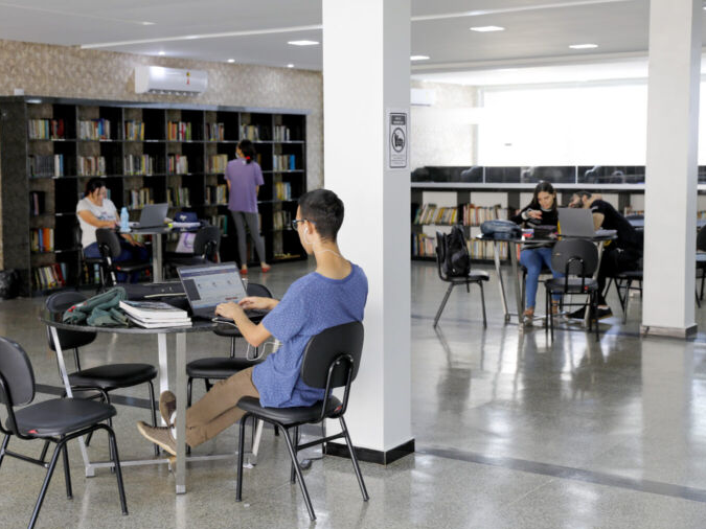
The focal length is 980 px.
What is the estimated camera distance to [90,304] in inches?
172

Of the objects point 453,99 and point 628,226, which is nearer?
point 628,226

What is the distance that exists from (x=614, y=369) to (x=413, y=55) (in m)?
7.22

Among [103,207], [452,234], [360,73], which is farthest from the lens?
[103,207]

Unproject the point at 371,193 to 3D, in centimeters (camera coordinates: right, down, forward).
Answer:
(9, -34, 478)

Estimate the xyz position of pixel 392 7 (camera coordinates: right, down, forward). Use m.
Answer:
(0.19, -1.24, 4.73)

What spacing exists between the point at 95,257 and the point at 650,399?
5954mm

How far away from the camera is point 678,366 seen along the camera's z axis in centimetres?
718

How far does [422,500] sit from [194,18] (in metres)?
6.39

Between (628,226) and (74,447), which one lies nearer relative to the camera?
(74,447)

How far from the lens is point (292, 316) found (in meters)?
4.06

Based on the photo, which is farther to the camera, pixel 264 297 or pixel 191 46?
pixel 191 46

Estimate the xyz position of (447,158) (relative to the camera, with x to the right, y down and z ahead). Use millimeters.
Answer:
(1836, -2071, 19150)

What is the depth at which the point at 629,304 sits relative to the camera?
10.3 metres

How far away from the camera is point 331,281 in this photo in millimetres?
4155

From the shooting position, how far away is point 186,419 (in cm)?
458

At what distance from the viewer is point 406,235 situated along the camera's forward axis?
4968 millimetres

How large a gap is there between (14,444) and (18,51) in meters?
7.02

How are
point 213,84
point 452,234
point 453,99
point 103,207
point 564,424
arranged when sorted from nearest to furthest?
point 564,424
point 452,234
point 103,207
point 213,84
point 453,99

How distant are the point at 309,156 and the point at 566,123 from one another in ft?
20.8

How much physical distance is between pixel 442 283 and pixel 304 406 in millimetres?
7815

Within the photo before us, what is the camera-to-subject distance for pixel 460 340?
27.3 ft

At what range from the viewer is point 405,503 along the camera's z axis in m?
4.32
